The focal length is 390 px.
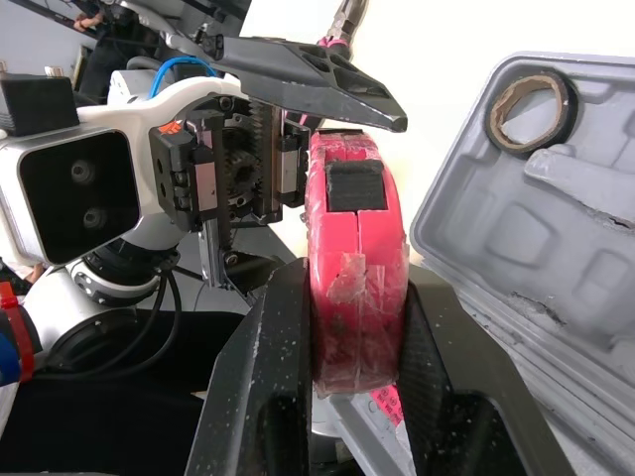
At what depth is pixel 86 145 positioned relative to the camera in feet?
0.436

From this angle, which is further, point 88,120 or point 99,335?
point 99,335

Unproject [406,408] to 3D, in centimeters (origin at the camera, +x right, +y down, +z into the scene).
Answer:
(1.7, 3.3, 7.4)

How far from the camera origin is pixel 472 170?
0.222 meters

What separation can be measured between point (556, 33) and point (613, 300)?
5.61 inches

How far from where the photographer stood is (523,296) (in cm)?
18.7

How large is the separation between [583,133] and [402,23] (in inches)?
7.13

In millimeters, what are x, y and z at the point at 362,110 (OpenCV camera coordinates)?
(10, -31, 93)

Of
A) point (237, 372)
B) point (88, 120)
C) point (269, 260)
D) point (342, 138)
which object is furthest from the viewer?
point (269, 260)

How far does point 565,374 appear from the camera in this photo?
0.160 m

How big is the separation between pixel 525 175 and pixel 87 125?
0.655ft

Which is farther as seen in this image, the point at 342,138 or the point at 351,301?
the point at 342,138

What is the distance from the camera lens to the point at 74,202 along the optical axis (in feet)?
0.442

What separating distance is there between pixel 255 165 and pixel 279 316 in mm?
110

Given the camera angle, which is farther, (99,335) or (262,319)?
(99,335)

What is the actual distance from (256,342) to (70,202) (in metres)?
0.108

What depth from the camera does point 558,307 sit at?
0.176 meters

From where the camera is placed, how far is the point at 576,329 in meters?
0.167

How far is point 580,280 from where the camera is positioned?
171mm

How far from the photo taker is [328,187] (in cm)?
7.9

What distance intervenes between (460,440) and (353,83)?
84mm

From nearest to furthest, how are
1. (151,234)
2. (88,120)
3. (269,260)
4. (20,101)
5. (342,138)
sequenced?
(342,138) < (20,101) < (88,120) < (269,260) < (151,234)

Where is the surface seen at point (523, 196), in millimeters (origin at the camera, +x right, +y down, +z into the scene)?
(104, -22, 196)
